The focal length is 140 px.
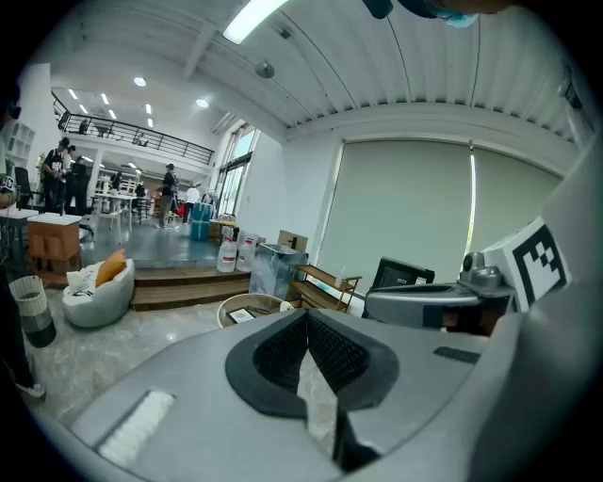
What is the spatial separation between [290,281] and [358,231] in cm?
106.1

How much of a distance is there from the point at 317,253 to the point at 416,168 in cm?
170.3

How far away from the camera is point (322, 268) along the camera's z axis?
2036mm

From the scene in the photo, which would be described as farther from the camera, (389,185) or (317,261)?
(317,261)

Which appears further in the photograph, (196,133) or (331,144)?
(196,133)

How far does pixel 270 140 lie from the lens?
9.095 ft

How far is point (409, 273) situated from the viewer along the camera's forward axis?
87.0 centimetres

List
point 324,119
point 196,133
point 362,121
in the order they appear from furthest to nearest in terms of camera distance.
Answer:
point 196,133, point 324,119, point 362,121

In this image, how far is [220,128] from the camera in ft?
16.79

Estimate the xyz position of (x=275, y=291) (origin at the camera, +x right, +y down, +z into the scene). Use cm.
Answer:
(-31.9, 61.2, 156.0)

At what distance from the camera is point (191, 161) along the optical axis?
16.654ft

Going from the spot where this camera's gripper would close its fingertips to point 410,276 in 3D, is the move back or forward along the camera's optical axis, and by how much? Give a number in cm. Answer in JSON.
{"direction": "forward", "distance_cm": 75.4}

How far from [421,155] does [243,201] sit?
135.59 inches

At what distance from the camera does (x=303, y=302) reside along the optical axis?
5.995ft

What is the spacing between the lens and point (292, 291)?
1768 millimetres

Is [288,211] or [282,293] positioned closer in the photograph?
[282,293]

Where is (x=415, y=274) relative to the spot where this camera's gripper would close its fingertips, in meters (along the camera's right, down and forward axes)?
(0.789, 0.205, 0.731)

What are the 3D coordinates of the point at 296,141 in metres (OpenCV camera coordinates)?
(-0.128, -1.732, 2.265)

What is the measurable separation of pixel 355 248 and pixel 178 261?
247.9 cm

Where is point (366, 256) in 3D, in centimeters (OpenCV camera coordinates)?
(78.5, 22.8, 166.7)

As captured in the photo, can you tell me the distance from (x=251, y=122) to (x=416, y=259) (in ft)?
9.98

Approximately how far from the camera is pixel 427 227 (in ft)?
4.12

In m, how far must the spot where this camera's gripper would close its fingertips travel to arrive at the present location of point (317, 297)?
1.50

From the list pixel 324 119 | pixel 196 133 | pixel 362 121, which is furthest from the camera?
pixel 196 133

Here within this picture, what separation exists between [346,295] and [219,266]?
1861 mm

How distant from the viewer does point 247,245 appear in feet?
7.34

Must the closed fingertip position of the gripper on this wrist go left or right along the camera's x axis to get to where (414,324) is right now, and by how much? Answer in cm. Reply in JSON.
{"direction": "right", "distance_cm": 8.5}
